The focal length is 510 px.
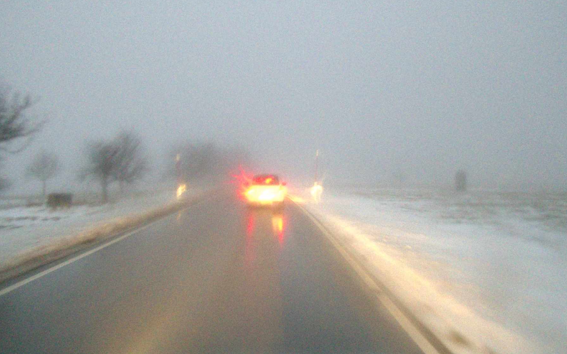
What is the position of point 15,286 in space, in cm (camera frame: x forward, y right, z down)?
(670, -348, 136)

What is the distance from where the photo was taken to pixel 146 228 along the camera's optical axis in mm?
13520

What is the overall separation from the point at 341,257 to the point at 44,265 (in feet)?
16.2

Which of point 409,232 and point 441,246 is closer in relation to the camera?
point 441,246

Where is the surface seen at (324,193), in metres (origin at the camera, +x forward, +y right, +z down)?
(25.59, 2.02, 0.78)

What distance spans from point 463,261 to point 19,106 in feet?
42.5

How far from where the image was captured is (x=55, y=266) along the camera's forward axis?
8227mm

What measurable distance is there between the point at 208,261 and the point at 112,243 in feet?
10.4

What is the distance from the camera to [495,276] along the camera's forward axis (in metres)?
7.64

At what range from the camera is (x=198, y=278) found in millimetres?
7274

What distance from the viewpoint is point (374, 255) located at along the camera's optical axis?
9447 mm

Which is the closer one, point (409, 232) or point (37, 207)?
point (409, 232)

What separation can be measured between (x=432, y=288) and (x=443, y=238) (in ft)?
19.5

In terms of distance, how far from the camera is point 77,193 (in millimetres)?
22543

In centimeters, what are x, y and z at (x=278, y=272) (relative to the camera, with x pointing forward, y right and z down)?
(776, -8, 137)

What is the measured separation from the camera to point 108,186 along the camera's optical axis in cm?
3034

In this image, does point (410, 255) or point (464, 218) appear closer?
point (410, 255)

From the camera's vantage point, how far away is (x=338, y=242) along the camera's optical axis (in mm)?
10816

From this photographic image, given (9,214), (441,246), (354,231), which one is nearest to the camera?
(441,246)

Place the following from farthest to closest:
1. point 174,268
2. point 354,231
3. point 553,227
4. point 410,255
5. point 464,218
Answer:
point 464,218 → point 553,227 → point 354,231 → point 410,255 → point 174,268

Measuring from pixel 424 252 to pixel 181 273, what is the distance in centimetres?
451

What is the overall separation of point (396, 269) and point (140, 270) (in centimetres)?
397

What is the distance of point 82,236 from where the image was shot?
432 inches
